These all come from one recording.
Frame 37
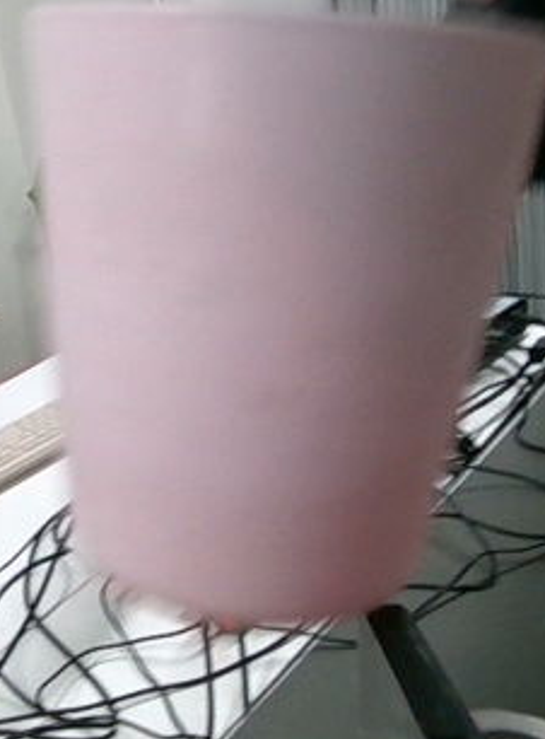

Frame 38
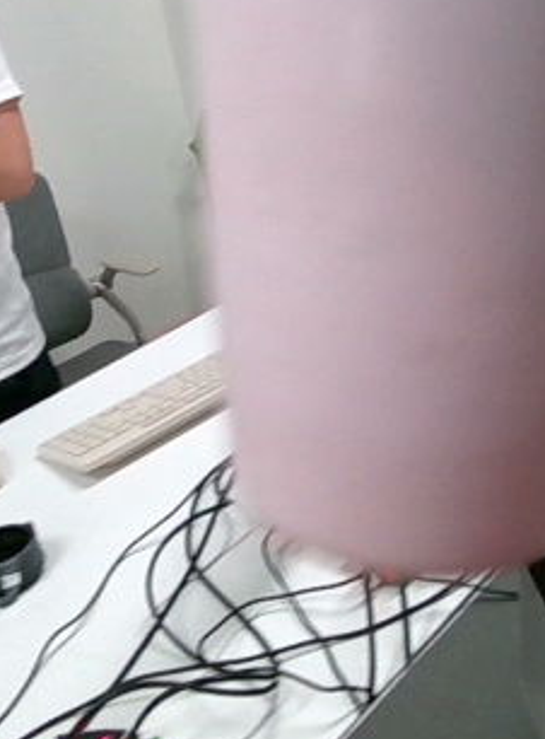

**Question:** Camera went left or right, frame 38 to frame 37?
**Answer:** right

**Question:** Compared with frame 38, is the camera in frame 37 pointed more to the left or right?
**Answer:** right

